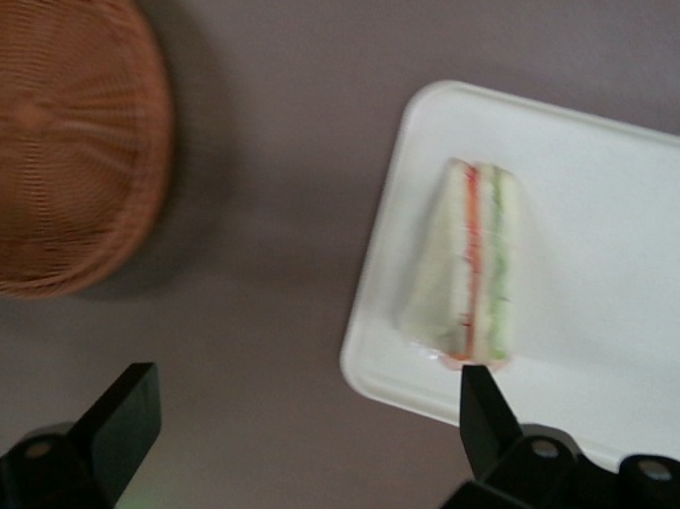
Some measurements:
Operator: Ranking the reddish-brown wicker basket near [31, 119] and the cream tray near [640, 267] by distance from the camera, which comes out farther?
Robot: The reddish-brown wicker basket.
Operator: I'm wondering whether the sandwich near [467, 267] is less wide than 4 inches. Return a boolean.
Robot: True
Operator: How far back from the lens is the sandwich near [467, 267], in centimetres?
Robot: 39.8 centimetres.
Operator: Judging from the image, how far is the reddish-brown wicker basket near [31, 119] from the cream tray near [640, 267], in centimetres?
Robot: 50.4 centimetres.
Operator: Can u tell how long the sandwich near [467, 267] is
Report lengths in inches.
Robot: 6.4 inches.
